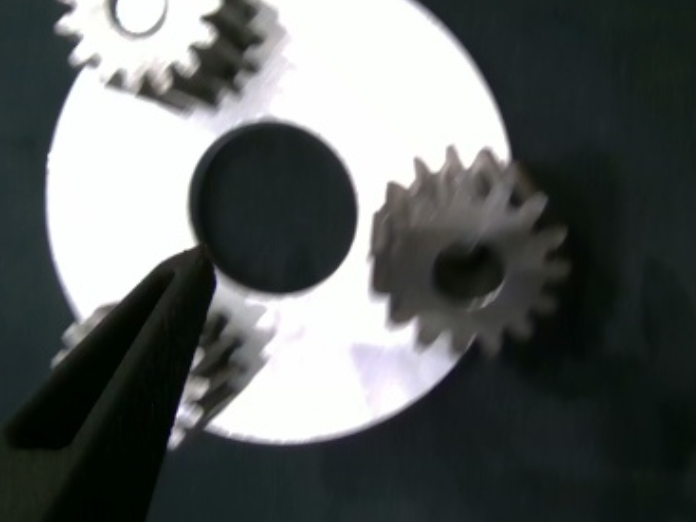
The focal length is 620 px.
I'm trying to figure out if the spot at pixel (135, 454) or the spot at pixel (238, 310) is closer to the camera. Which?
Answer: the spot at pixel (135, 454)
What is the distance between the spot at pixel (38, 245) and the silver disc located at (365, 177), measured point to point?
Answer: 0.107 meters
dist the spot at pixel (402, 19) to the spot at pixel (135, 454)?
Answer: 0.131 meters
Given 0.23 meters, is the silver disc located at (365, 177) nearer the camera than that? (Y/N)
Answer: Y
